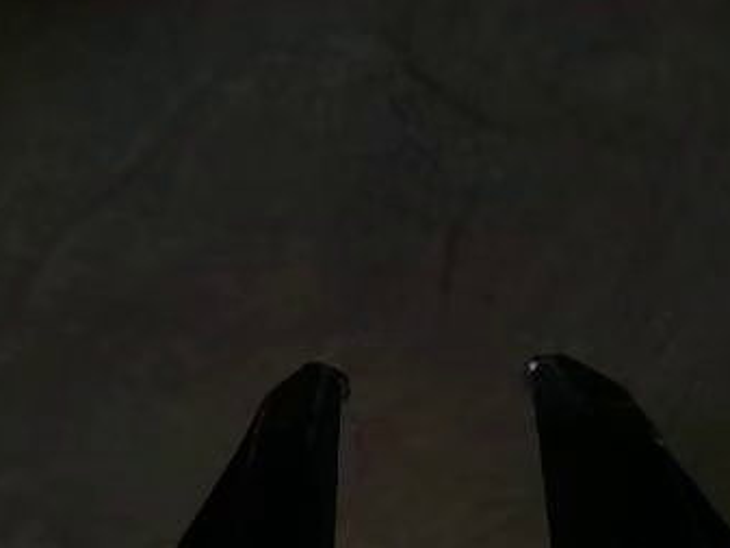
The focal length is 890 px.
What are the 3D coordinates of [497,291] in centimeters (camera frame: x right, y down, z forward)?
(3.5, 0.5, 23.7)

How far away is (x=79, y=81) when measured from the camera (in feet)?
0.473

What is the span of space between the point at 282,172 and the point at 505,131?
0.055 metres

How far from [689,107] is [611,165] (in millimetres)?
26

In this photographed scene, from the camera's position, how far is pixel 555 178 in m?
0.219

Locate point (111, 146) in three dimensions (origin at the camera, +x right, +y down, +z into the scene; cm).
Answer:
(-4.5, -2.2, 15.4)

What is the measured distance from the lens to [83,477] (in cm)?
20.5

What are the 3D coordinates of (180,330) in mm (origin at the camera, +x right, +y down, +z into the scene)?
(-40, 12, 190)

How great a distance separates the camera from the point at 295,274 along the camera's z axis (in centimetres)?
19.6

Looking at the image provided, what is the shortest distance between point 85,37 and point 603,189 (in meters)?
0.142

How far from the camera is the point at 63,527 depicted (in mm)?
213

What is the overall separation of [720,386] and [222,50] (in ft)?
0.923

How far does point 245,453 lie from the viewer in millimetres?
87

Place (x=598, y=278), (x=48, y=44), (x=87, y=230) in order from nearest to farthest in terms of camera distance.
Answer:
(x=48, y=44)
(x=87, y=230)
(x=598, y=278)

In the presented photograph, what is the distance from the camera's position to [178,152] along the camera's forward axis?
161 millimetres

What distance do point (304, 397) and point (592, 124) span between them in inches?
5.53

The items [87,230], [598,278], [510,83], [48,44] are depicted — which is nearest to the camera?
[48,44]

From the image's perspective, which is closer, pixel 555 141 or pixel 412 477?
pixel 555 141

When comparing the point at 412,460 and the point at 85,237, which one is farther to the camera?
the point at 412,460

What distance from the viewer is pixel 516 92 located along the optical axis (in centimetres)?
19.3

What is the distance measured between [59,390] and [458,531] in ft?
0.602

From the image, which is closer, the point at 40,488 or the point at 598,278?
the point at 40,488

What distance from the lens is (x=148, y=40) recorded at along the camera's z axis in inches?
5.71
